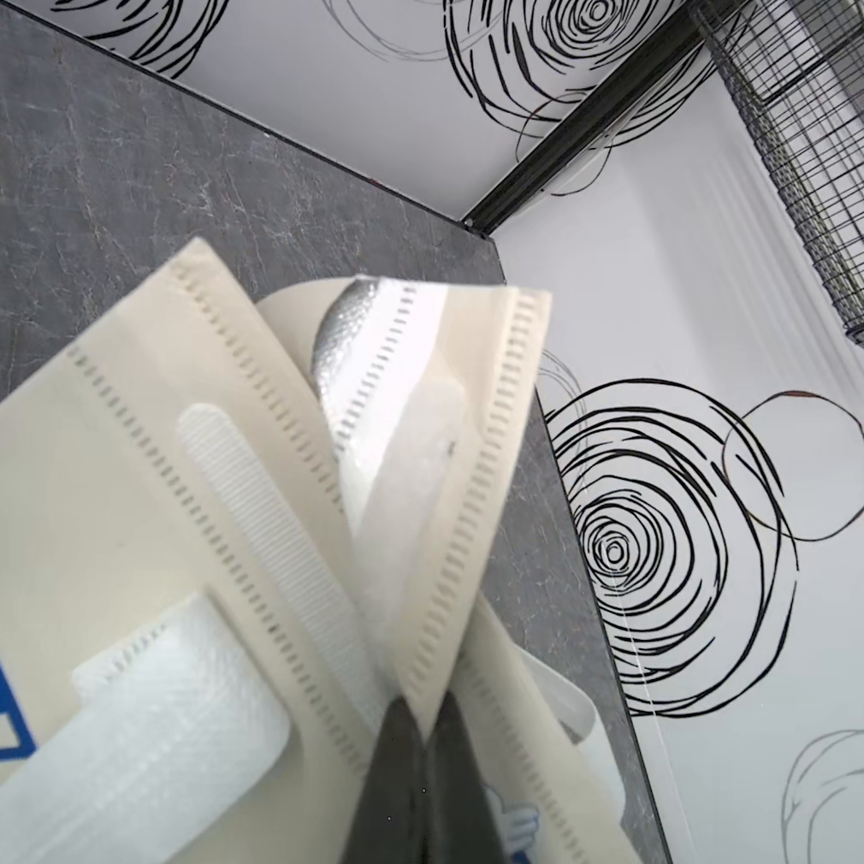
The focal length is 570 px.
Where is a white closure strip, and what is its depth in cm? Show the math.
Pixel: (179, 736)
Edges: (45, 743), (165, 862)
Apparent size = √((165 − 45)² + (862 − 743)²) = 169 px
True size ≈ 2.9 cm
Distance from the camera = focal length × true size ÷ apparent size = 570 × 2.9 ÷ 169 = 9.8 cm
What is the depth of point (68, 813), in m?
0.102
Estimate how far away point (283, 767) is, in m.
0.104
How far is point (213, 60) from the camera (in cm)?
54.1
